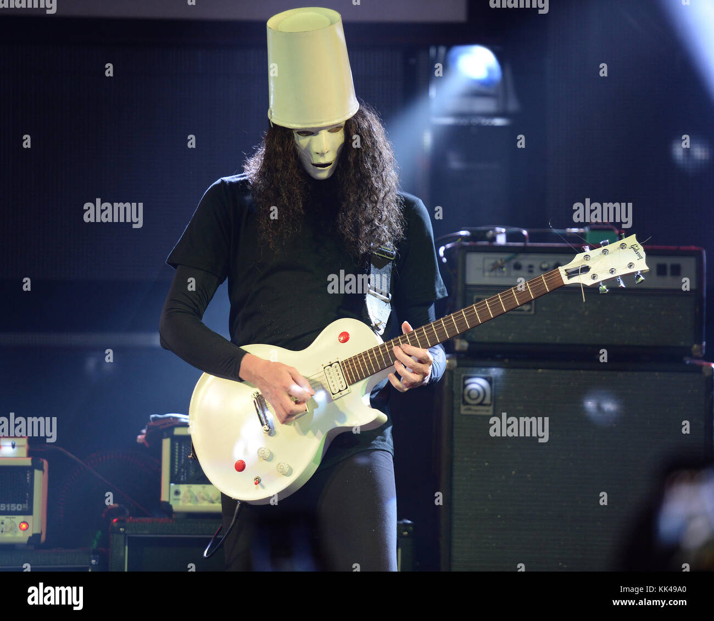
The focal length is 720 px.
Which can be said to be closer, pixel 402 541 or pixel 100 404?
pixel 402 541

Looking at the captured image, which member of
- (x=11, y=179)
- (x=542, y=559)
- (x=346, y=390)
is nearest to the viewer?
(x=346, y=390)

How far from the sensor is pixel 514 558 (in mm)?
2348

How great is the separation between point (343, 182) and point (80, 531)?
69.9 inches

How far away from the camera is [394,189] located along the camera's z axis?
2.05m

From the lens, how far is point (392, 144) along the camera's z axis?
2.94m

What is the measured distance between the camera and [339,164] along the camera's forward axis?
2029 mm

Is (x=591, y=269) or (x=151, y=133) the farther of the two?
(x=151, y=133)

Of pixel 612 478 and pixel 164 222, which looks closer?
pixel 612 478

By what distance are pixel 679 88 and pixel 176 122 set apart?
2107mm

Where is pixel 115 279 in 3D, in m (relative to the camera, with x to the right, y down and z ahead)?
(-1.01, -0.13, 2.99)

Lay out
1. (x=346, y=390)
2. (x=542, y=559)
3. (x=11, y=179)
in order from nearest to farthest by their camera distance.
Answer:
1. (x=346, y=390)
2. (x=542, y=559)
3. (x=11, y=179)

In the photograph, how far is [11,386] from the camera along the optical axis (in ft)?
9.69

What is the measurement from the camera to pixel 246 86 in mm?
3008

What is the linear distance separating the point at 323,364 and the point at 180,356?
366 millimetres

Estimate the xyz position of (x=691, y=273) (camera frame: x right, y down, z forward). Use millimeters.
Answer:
(1142, -127, 2449)

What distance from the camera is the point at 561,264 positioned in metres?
2.41

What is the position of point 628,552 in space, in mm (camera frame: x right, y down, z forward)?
(883, 788, 2336)

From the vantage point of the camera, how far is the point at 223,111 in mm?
3014

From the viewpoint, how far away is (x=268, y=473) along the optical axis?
5.82 feet

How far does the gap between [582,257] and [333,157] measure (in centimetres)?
71

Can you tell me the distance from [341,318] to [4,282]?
177 cm

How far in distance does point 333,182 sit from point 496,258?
731mm
